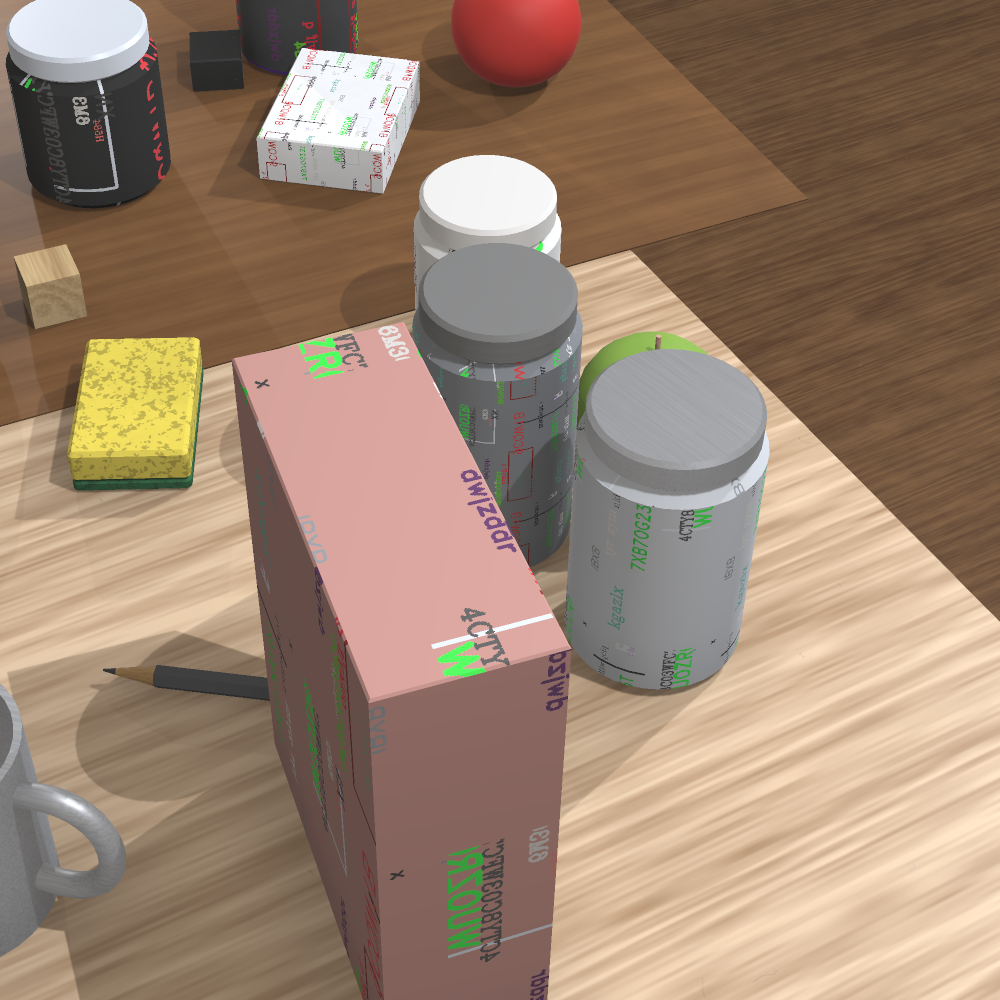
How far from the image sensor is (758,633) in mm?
800

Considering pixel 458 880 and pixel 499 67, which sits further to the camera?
pixel 499 67

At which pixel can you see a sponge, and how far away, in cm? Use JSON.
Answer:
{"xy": [137, 414], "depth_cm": 85.8}

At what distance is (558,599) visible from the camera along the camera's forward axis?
0.81 metres

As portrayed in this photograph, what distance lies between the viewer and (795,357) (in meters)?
2.35

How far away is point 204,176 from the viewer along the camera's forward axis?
1.04 metres

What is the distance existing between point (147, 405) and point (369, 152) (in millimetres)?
231

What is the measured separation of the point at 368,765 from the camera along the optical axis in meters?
0.53

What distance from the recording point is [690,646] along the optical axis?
75.2 cm

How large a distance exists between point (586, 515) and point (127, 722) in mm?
212

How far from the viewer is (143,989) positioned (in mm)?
670

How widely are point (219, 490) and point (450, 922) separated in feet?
1.06

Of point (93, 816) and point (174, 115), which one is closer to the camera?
point (93, 816)

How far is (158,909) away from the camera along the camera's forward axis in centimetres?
69.4

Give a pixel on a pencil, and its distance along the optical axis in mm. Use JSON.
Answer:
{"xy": [197, 681], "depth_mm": 764}

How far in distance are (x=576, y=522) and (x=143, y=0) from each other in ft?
2.02

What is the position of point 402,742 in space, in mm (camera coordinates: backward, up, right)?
(-519, -69, -28)

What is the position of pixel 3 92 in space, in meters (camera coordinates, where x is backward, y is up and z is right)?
(-1.099, 0.247, -0.301)

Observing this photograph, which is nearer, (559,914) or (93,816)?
(93,816)
